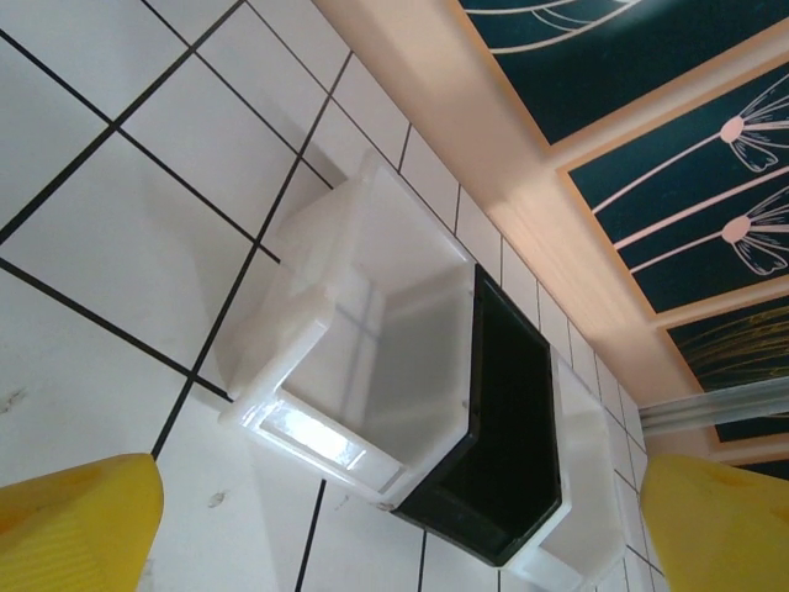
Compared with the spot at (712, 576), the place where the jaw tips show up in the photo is higher.
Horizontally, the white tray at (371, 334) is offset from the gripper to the left.
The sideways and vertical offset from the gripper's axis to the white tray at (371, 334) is 2 cm to the left and 11 cm down.
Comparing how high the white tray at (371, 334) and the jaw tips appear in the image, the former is higher.
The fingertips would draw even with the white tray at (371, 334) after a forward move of 25 cm.
